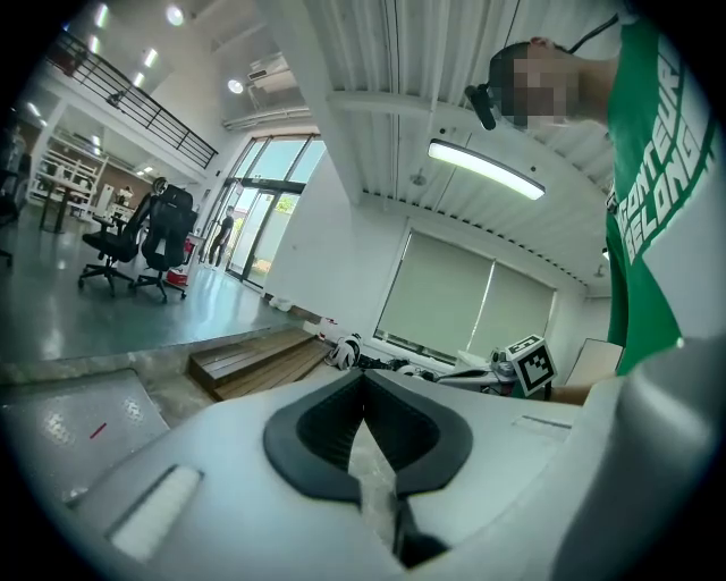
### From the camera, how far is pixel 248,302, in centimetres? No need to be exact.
Depth: 261 cm.

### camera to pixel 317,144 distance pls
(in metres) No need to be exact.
Depth: 3.79 m.

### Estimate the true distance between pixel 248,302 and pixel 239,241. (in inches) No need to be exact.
The distance is about 95 in.

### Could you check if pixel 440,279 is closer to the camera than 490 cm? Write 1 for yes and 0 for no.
1

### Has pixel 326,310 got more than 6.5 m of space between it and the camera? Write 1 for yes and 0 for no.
0

